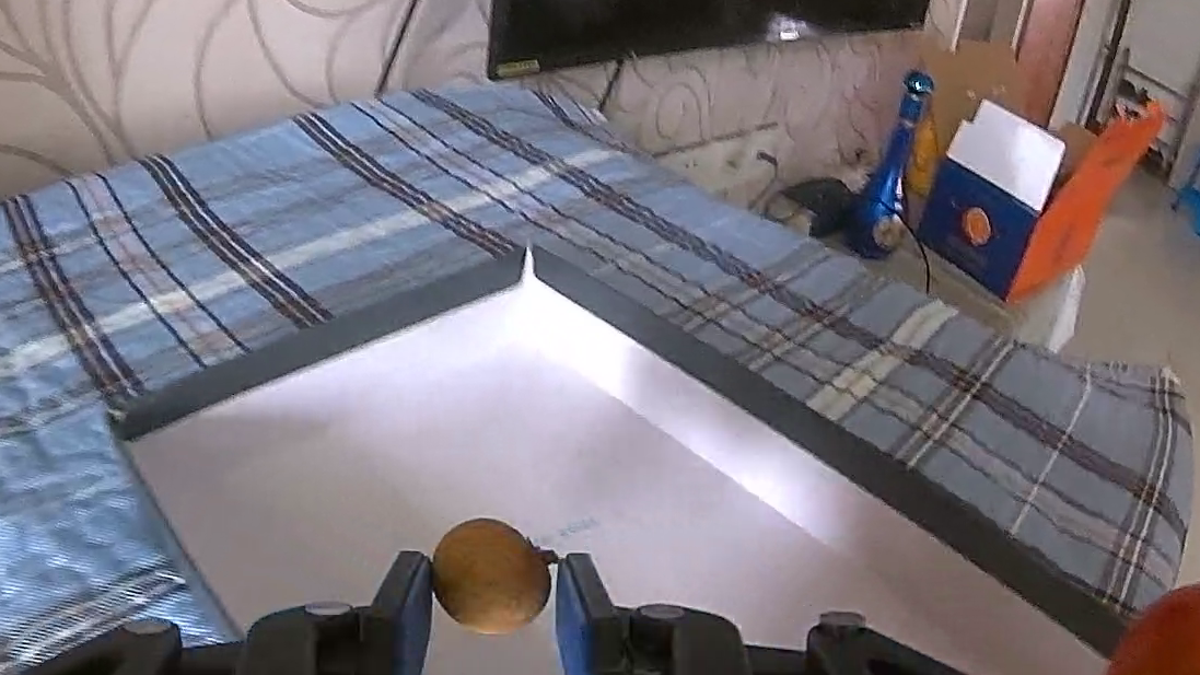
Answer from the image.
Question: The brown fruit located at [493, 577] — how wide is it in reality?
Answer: about 21mm

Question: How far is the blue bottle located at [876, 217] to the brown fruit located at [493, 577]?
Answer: about 1226mm

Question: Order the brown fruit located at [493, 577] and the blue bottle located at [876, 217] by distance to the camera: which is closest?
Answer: the brown fruit

